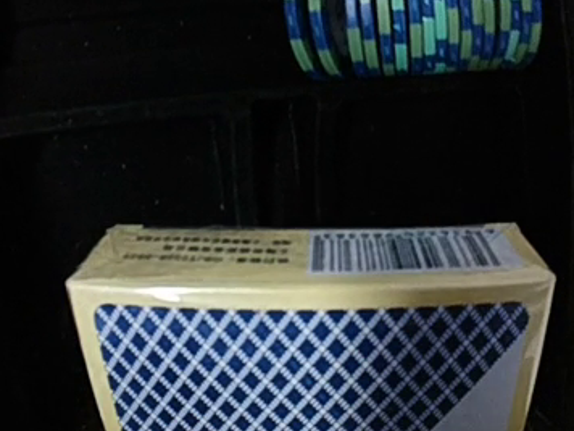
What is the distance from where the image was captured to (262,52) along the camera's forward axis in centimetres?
14.2

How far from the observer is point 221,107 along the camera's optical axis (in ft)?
0.456

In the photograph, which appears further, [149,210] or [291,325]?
[149,210]

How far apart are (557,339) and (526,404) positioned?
12.5 cm

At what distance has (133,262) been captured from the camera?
0.071m

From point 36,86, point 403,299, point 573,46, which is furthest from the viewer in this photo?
point 573,46

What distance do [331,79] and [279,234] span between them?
8.1 centimetres

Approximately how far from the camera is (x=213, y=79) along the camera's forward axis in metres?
0.139

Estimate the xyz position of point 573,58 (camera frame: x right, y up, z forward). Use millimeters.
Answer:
(93, 49, 156)

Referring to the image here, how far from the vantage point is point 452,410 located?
6.9 cm

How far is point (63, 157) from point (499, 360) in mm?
125

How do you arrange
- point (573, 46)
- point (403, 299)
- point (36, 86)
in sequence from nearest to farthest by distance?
1. point (403, 299)
2. point (36, 86)
3. point (573, 46)

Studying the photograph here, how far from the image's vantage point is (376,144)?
0.175m

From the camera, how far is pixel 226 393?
70mm

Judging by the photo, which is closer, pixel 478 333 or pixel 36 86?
pixel 478 333

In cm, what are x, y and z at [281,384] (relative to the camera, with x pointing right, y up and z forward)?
(-0.1, -2.2, 6.9)

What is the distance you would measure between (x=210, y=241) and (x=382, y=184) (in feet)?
0.361

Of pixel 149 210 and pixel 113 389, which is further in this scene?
pixel 149 210

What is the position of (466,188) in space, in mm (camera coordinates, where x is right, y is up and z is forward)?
(64, 9, 188)

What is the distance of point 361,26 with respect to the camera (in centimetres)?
13.1

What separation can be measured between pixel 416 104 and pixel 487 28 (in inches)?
1.60

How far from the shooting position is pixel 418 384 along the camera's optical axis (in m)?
0.068
